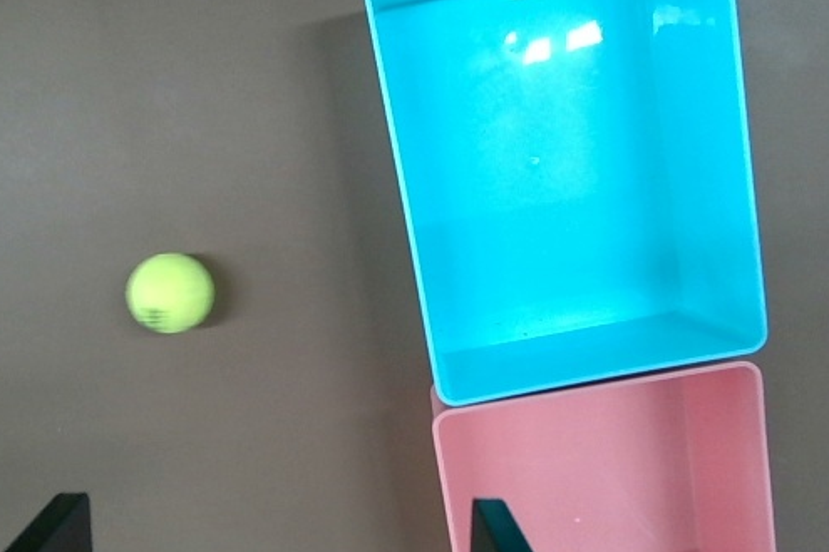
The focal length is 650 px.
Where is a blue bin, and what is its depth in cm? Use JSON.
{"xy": [561, 56], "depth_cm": 53.3}
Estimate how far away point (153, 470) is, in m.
0.598
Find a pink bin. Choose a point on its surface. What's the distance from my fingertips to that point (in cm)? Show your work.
Where the fingertips would meet: pixel (286, 512), depth: about 16.4 cm
Pink bin: pixel (635, 487), depth: about 58.1 cm
Ahead = object depth - fingertip depth = 58.1 - 16.4 = 41.7 cm
Right of the fingertips: about 28.7 cm
Down from the fingertips: about 13.1 cm
Distance = sqrt(ahead^2 + right^2 + down^2) = sqrt(41.7^2 + 28.7^2 + 13.1^2) = 52.3 cm
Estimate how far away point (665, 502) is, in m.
0.582
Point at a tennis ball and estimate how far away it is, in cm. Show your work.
Pixel: (169, 286)
Edges: (126, 293), (213, 293)
Size in pixels = 213 - 126 = 87 px
True size: about 7.2 cm
Depth = focal length * true size / size in pixels = 650 * 7.2 / 87 = 53.8 cm
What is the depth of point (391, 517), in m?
0.597
